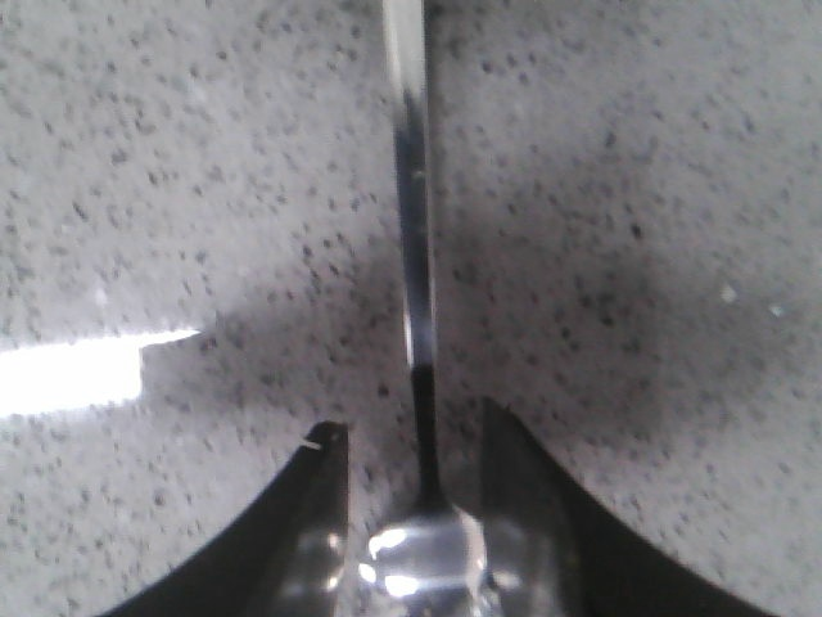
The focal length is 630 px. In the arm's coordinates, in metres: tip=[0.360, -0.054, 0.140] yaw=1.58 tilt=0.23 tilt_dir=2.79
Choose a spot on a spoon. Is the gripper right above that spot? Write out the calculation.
Spoon: at (427, 558)
Going straight down, the gripper lands at: (411, 414)
Offset right in the image ≈ 0.003 m
Offset up in the image ≈ -0.036 m
Image right, in the arm's axes = (cos(yaw), sin(yaw)) = (cos(1.58), sin(1.58)) = (-0.009, 1.000)
Image up, in the arm's axes = (-sin(yaw), cos(yaw)) = (-1.000, -0.009)
Move = offset right × image right + offset up × image up = 0.003 × (-0.009, 1.000) + (-0.036) × (-1.000, -0.009) = (0.036, 0.003) m
Goal = tip + move = (0.360, -0.054) + (0.036, 0.003) = (0.396, -0.051) m
Length of the move = √(0.036² + 0.003²) = 0.036 m
Lined up (within 0.02 m)? 0.036 ≥ 0.02, so no
